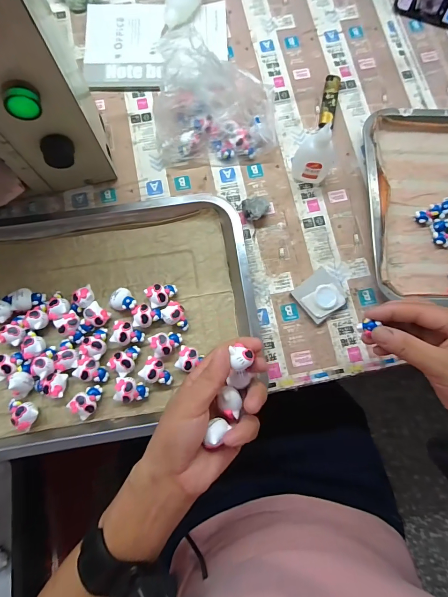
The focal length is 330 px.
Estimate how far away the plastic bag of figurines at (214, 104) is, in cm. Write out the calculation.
Opposite edges: (190, 23), (190, 161)
True size ~ 16.6 cm
Size in pixels = 161 - 23 = 138 px
Depth = focal length * true size / size in pixels = 330 * 16.6 / 138 = 39.7 cm
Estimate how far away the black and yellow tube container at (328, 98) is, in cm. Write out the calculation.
Opposite edges: (333, 74), (323, 127)
True size ~ 7.2 cm
Size in pixels = sqrt((333 - 323)**2 + (127 - 74)**2) = 54 px
Depth = focal length * true size / size in pixels = 330 * 7.2 / 54 = 44.0 cm
